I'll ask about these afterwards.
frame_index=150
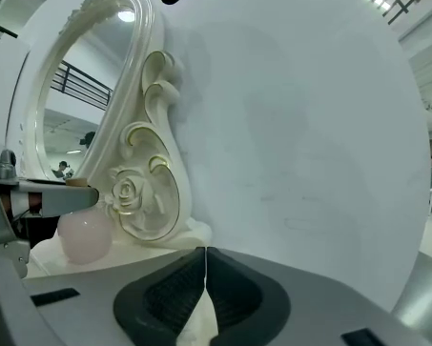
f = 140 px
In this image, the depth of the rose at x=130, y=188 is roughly 18.8 cm.
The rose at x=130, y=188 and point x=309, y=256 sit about 30.7 cm from each other.
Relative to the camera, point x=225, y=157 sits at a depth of 21.5 cm.
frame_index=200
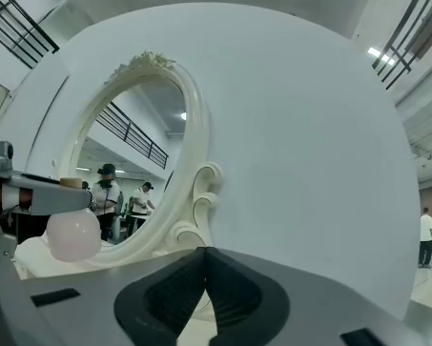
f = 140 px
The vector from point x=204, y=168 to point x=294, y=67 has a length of 44.0 cm.
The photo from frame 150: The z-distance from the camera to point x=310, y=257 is 20.2 cm.
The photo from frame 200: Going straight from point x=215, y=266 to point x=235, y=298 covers 2.6 cm.
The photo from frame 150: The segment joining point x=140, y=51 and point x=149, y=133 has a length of 15.2 cm.
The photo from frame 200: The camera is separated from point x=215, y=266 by 8.8 cm.
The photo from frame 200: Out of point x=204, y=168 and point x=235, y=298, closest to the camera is point x=235, y=298.
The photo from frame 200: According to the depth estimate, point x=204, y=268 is 9.6 cm from the camera.
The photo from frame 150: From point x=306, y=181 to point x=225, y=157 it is 13.0 cm.
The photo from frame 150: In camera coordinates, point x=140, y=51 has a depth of 18.3 cm.
